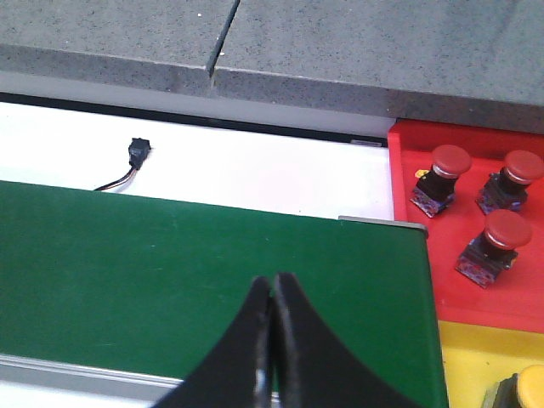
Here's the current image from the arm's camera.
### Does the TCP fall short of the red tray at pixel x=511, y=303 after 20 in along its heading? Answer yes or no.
no

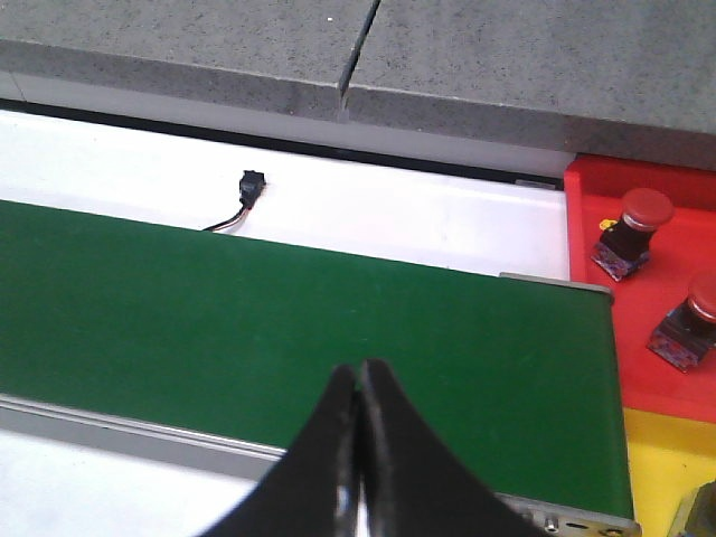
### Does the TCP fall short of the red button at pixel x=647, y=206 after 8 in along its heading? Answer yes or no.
yes

